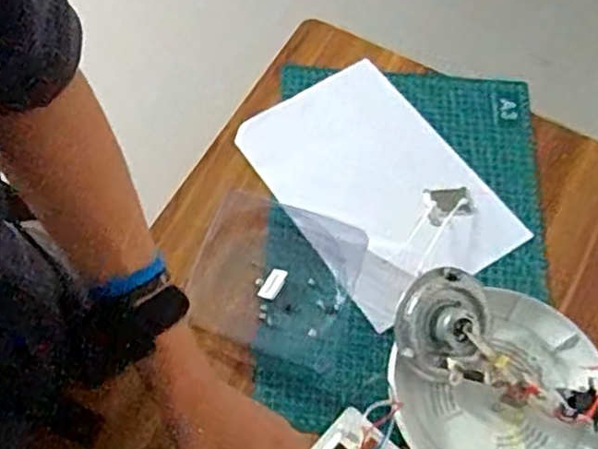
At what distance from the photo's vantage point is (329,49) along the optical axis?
89.1cm

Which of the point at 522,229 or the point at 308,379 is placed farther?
the point at 522,229

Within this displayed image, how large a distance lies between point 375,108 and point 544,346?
317mm

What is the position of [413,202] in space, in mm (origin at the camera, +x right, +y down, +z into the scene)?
(125, -25, 796)

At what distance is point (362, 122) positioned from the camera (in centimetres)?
83.2

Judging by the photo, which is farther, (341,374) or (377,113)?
(377,113)

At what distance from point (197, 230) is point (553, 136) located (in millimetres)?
428

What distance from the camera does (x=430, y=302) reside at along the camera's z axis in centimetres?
69.0

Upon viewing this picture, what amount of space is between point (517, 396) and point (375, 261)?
0.185 meters

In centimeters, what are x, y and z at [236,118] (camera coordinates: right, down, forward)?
(-7.5, -12.8, 82.3)

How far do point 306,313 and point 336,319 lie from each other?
0.031 metres

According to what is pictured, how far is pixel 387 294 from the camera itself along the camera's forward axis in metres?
0.746

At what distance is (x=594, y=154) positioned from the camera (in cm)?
84.2

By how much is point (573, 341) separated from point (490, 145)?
0.246 m

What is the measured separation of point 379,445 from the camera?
0.674 m

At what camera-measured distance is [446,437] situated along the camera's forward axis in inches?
27.40

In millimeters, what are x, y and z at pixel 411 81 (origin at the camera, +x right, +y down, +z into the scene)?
(135, -177, 874)

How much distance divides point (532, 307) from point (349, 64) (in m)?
0.348

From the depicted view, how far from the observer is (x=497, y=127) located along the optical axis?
85.0 cm

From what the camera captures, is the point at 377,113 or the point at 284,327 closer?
the point at 284,327

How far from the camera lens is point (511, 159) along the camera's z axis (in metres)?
0.843
